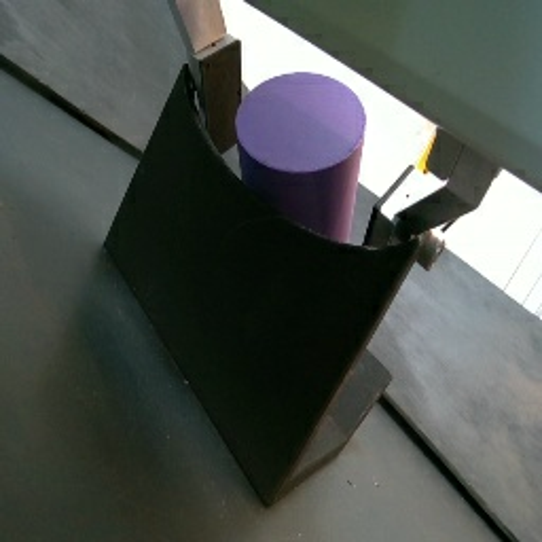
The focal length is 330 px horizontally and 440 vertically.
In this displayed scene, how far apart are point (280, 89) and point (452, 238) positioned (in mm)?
460

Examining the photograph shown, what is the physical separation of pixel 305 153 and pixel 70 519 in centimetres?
9.9

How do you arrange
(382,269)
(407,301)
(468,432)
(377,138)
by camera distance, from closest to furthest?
(382,269), (468,432), (407,301), (377,138)

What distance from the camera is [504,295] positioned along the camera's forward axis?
375 millimetres

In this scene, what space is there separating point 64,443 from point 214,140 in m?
0.108

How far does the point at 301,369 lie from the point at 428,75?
67 mm

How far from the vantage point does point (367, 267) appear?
0.315 ft

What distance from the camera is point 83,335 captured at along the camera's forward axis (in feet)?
0.337

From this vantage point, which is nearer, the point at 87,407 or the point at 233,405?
the point at 87,407

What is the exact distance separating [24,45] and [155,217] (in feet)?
0.798

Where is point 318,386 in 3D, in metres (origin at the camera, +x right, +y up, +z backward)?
(0.016, -0.025, -0.099)

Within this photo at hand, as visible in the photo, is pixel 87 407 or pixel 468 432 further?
pixel 468 432

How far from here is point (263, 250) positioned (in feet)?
0.374

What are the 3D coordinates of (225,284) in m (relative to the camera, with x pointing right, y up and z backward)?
(-0.014, -0.003, -0.120)

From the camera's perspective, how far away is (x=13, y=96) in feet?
0.779

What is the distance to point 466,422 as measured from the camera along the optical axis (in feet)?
0.937

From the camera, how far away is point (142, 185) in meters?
0.151

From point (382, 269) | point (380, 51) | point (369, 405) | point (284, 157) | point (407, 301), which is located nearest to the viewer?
point (380, 51)

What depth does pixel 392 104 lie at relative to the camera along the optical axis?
0.562 meters

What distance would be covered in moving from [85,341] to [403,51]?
0.337ft

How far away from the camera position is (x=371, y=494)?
155 millimetres

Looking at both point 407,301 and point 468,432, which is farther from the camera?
point 407,301

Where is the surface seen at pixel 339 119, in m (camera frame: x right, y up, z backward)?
(0.028, 0.043, -0.123)
